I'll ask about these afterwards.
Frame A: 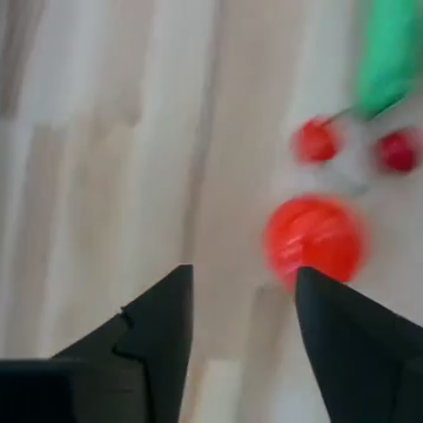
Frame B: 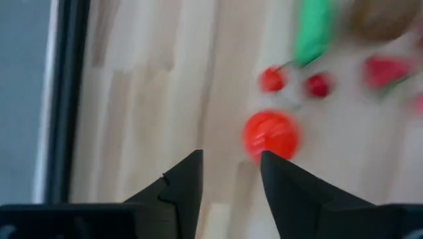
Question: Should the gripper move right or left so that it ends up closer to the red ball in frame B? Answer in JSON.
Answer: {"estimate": "right"}

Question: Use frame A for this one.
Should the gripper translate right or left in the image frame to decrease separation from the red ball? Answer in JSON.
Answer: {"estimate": "right"}

